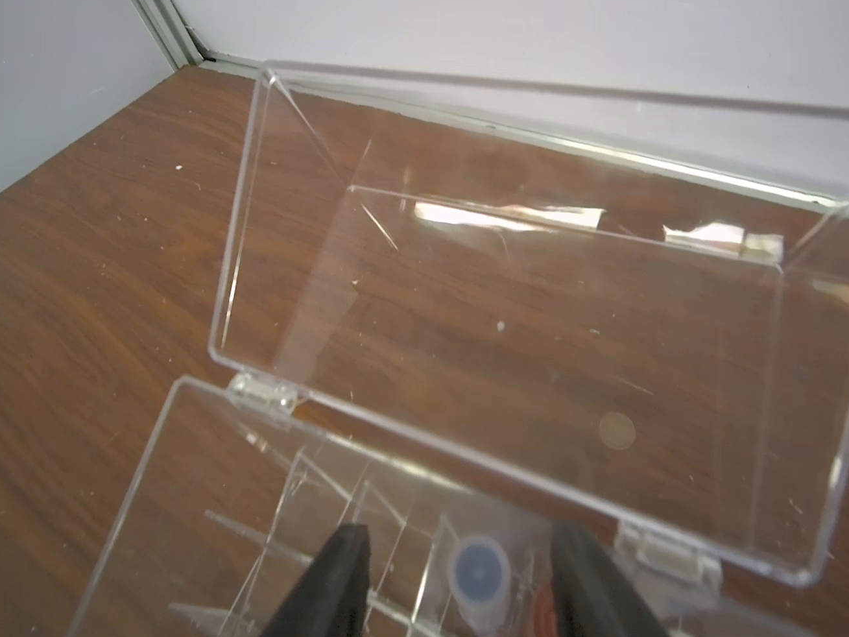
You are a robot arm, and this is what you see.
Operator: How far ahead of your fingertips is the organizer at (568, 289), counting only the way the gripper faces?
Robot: 18.3 cm ahead.
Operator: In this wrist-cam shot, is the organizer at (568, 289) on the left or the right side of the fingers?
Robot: Right, as far as I can tell.
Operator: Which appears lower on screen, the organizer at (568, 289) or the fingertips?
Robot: In the 2D image, the fingertips appear lower than the organizer at (568, 289).
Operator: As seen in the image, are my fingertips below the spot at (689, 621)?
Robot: No.
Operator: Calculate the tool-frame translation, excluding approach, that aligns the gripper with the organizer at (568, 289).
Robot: The gripper should go 7.9 cm to the right and 3.0 cm down.
